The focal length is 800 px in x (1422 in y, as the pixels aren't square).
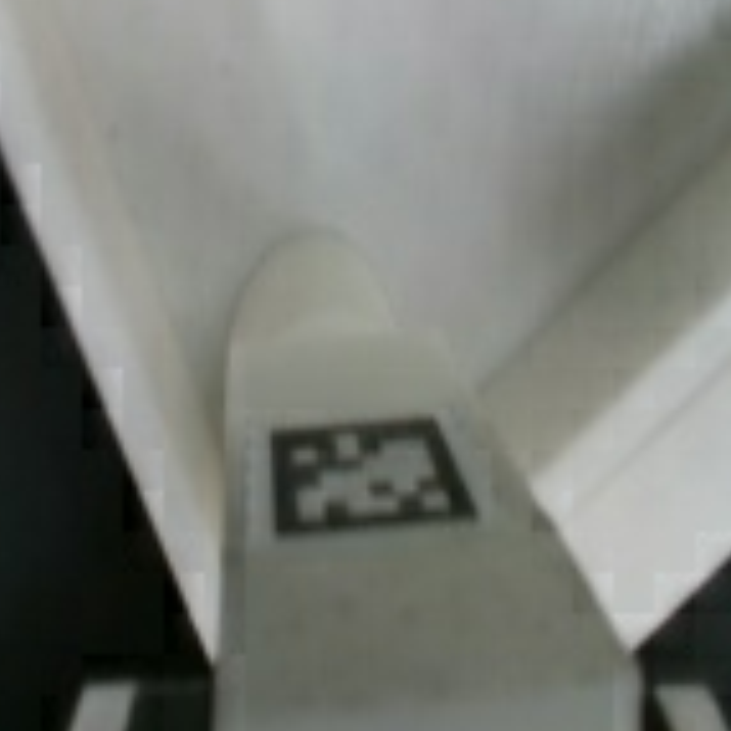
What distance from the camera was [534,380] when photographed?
0.153 metres

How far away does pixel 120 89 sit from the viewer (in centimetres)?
13.6

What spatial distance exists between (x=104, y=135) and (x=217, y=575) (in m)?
0.047

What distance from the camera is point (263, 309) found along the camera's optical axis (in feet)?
0.460

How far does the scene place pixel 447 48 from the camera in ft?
0.479

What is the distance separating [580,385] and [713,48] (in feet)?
0.153

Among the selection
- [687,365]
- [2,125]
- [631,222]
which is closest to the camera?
[2,125]

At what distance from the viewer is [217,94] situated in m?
0.139

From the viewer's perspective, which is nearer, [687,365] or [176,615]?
[687,365]

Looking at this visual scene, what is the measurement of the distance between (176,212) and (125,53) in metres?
0.018

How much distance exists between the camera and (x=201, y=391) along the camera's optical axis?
5.88 inches

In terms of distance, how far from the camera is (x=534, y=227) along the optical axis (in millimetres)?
156

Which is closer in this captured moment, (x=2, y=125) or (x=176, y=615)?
(x=2, y=125)

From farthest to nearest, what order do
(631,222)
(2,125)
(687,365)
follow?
(631,222) > (687,365) > (2,125)

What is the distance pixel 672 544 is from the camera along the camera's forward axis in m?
0.145

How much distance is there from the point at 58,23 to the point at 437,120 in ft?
0.218

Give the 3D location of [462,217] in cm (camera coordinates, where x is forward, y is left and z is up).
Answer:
(15.3, -1.8, 1.6)

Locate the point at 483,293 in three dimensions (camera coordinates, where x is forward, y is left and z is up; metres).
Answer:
(0.157, -0.023, 0.008)

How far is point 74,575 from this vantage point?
0.155 meters

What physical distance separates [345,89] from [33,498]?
0.238ft

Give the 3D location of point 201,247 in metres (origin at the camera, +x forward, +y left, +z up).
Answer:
(0.144, 0.030, 0.012)

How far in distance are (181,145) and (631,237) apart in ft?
0.286

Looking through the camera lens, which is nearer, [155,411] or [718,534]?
[155,411]
